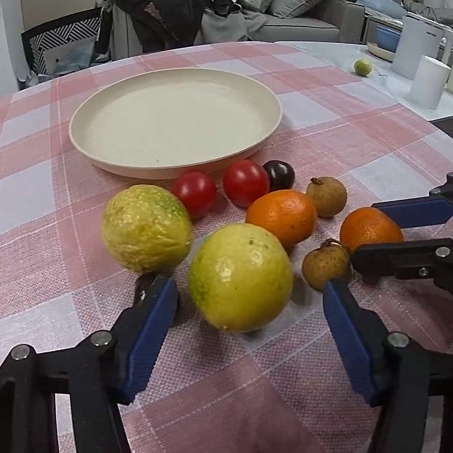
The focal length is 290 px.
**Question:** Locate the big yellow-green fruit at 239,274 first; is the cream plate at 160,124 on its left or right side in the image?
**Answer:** left

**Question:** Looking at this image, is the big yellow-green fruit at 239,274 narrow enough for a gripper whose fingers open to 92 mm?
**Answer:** yes

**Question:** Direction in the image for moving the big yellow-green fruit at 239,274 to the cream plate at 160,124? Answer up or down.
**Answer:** up

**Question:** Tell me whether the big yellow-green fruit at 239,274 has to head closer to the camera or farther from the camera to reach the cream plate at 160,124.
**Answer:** farther

